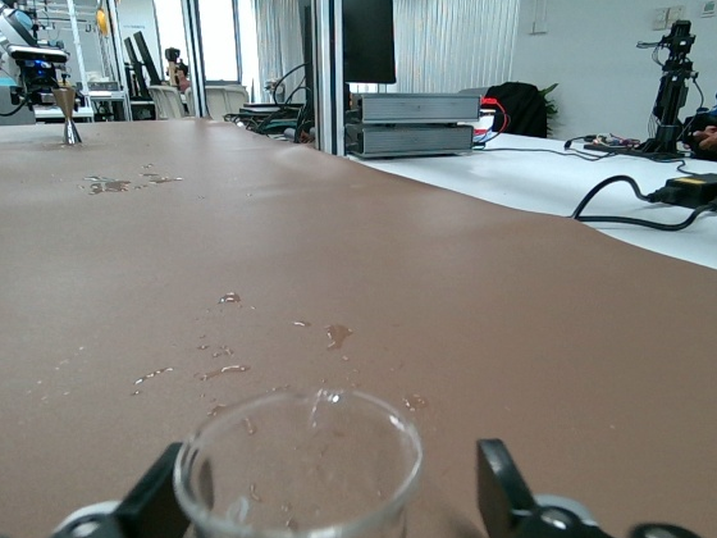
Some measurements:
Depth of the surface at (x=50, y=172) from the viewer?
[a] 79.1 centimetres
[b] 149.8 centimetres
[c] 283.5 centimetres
[a] 79.1 centimetres
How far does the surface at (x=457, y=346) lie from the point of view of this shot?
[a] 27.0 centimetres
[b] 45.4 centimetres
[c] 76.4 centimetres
[a] 27.0 centimetres
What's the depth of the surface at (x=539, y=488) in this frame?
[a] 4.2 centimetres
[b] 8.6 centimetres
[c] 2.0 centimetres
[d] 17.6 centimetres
[d] 17.6 centimetres
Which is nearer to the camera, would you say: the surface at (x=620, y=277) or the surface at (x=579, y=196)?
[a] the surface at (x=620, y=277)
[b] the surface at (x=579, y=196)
[a] the surface at (x=620, y=277)
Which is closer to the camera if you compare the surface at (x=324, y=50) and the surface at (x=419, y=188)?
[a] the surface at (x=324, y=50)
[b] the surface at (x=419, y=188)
[b] the surface at (x=419, y=188)
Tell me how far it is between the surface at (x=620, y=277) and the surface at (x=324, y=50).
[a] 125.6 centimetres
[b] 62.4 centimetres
[b] 62.4 centimetres
